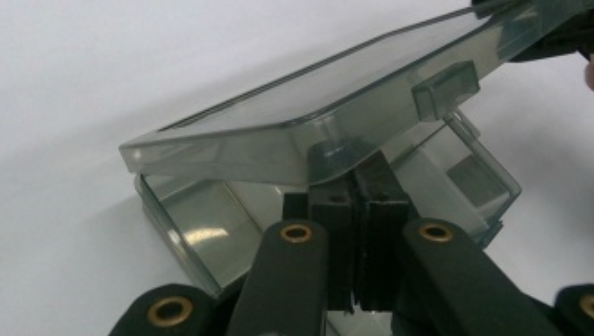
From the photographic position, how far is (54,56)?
231 mm

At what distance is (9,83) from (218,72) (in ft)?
0.39

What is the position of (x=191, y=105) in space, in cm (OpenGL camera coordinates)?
(-6.7, 4.0, -24.8)

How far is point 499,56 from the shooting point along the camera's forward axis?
0.449ft

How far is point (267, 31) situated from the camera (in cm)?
30.2

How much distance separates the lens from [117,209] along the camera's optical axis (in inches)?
8.00

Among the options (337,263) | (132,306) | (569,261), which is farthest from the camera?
(569,261)

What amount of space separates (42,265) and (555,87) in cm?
46.8

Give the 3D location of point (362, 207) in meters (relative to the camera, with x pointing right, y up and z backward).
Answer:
(0.014, -0.008, -0.082)

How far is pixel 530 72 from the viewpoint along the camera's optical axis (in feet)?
1.32

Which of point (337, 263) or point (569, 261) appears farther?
point (569, 261)

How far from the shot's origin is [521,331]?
1.99 inches

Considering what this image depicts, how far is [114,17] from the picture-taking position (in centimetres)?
25.9

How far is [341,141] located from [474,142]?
0.688ft

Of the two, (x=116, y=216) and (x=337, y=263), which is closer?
(x=337, y=263)

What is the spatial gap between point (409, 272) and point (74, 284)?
16.9cm

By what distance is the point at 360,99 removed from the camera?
9.1cm
